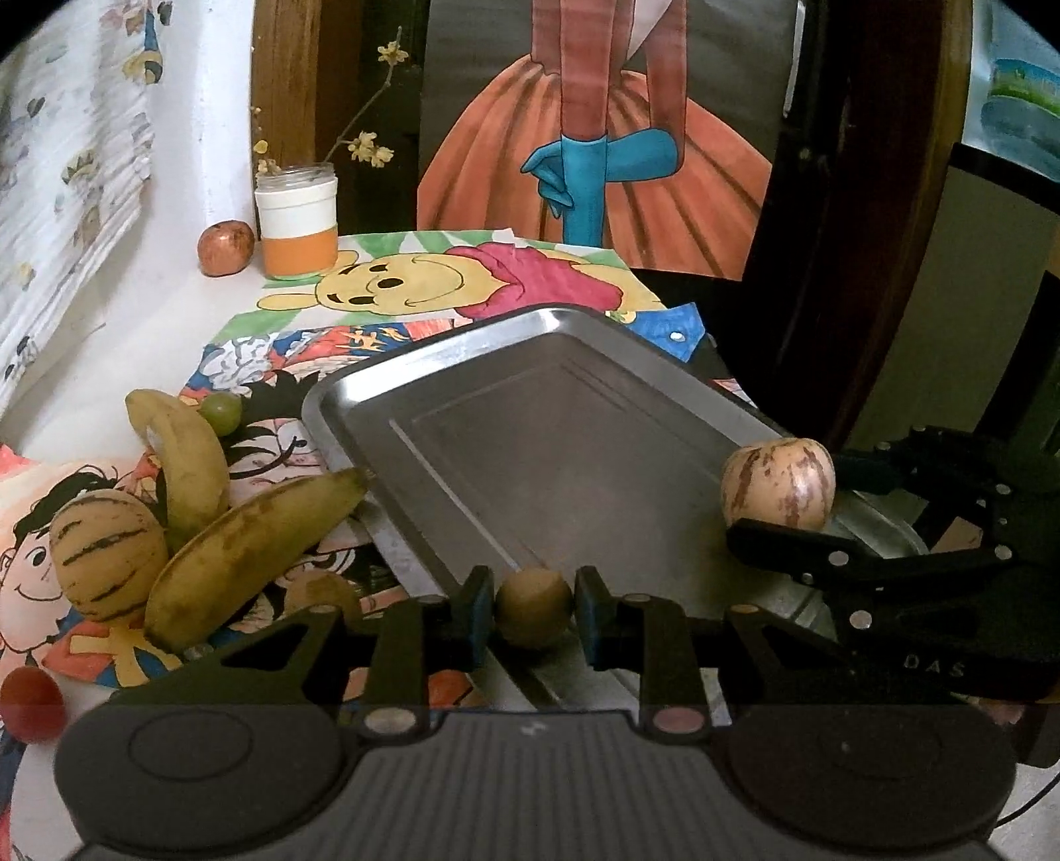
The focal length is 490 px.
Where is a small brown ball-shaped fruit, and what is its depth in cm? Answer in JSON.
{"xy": [535, 602], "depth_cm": 14.8}
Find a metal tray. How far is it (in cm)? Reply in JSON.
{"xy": [535, 434], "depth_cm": 25.1}
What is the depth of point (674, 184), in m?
0.699
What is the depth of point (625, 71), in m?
0.566
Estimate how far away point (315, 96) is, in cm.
38.4
